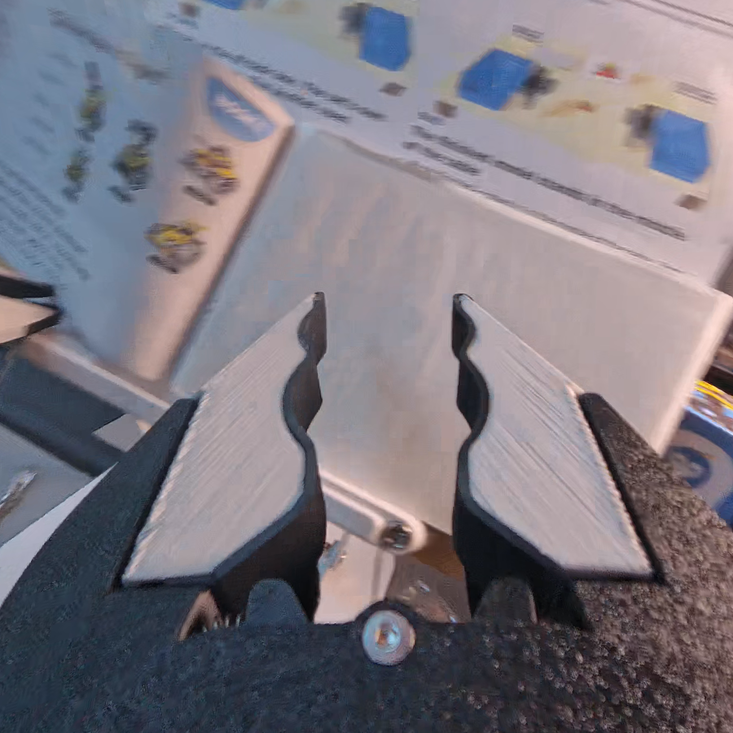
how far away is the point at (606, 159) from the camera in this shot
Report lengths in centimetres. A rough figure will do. Roughly 17 centimetres.
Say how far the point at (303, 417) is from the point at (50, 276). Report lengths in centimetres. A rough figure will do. Roughly 18 centimetres.
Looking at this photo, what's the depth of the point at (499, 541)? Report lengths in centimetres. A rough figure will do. Roughly 7 centimetres.
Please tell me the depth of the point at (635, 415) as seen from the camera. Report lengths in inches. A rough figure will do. Roughly 7 inches.
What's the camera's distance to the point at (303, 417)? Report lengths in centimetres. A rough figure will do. Roughly 10 centimetres.
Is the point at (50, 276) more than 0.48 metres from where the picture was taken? No.
